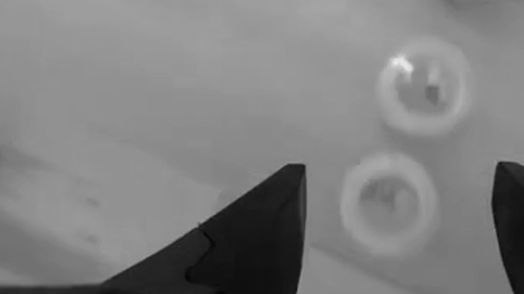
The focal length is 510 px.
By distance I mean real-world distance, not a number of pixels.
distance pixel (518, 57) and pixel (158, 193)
279 mm
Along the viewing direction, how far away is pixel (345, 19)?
220 mm
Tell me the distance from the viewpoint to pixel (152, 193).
402 mm
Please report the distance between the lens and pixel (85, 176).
413 mm
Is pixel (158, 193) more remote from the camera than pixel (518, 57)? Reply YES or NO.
YES
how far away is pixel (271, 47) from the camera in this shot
229 mm
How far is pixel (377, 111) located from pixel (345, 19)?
43 mm
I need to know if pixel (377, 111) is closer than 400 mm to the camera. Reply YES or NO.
YES
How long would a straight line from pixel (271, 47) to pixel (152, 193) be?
207 mm
